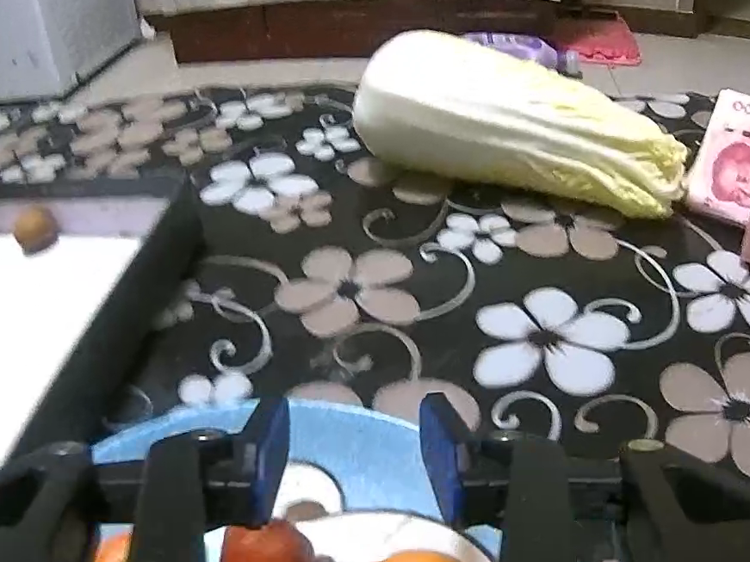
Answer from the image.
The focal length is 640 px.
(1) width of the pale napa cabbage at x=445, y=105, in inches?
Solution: roughly 2.9 in
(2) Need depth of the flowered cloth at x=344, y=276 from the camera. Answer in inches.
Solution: roughly 13.3 in
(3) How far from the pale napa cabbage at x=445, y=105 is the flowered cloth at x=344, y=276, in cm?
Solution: roughly 11.3 cm
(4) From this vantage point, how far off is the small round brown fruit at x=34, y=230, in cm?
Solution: roughly 36.6 cm
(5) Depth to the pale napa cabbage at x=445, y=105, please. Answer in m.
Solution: roughly 0.356 m
